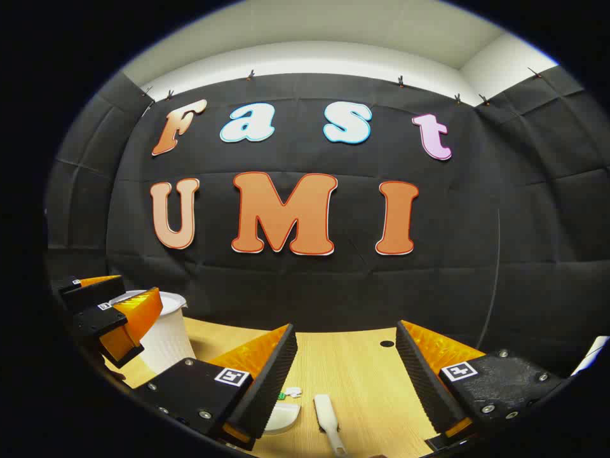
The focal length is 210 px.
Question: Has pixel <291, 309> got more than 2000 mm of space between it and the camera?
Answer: no

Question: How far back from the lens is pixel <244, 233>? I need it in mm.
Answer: Close to 727 mm.

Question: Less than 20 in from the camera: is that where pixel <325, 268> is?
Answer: no

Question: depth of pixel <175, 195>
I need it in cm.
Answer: Looks like 76 cm.

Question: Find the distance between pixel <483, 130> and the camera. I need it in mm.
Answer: It's 711 mm away.

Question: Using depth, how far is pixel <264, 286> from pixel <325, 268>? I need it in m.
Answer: Around 0.25 m, point to point.

